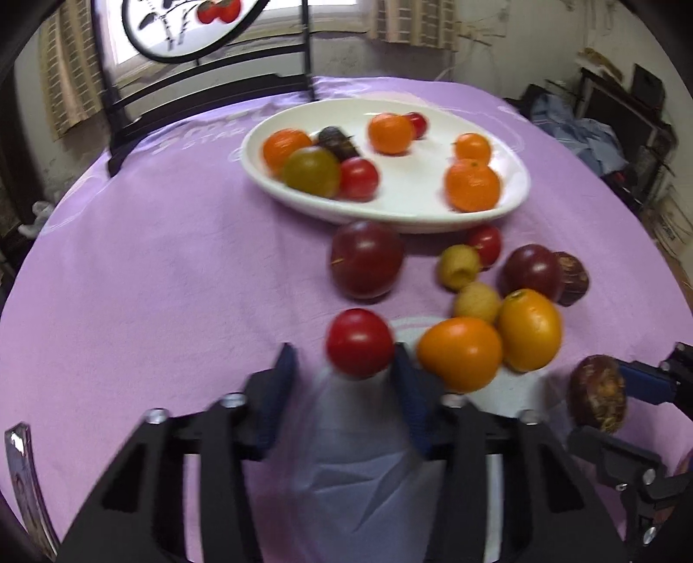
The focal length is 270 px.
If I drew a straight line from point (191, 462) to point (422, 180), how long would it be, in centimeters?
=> 25.0 cm
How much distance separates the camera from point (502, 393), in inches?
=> 4.3 in
